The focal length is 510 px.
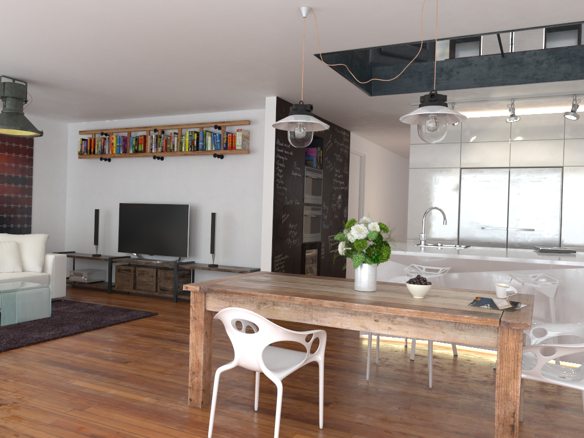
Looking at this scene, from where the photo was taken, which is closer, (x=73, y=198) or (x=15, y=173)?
(x=15, y=173)

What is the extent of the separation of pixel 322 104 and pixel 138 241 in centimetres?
317

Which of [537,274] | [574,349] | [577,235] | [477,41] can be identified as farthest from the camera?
[577,235]

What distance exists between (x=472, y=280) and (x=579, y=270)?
2.72 feet

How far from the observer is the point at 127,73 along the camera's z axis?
4930 mm

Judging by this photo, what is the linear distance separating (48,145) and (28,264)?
241cm

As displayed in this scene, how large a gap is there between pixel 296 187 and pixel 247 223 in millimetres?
817

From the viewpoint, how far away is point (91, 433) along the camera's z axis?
2.64m

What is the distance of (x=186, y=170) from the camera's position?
6928 mm

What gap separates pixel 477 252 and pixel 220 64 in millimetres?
2876

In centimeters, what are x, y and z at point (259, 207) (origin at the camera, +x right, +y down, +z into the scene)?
(-41, -14, 641)

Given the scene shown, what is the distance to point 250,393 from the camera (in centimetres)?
330

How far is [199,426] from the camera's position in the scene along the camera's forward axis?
2.77 metres

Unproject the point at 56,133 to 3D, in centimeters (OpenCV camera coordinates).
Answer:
(-362, -131, 776)

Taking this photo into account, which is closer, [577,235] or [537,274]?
[537,274]

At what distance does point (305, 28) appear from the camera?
3601 millimetres

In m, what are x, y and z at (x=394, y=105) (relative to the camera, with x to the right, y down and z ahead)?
(1.21, -1.34, 5.97)

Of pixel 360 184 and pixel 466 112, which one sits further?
pixel 360 184

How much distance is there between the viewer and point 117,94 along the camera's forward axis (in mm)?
5843

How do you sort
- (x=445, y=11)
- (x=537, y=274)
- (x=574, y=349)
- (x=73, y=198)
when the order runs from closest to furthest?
(x=574, y=349)
(x=445, y=11)
(x=537, y=274)
(x=73, y=198)

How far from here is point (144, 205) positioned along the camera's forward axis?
6999 millimetres

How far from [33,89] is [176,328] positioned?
10.5 feet

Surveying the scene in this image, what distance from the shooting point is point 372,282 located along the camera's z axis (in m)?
2.99
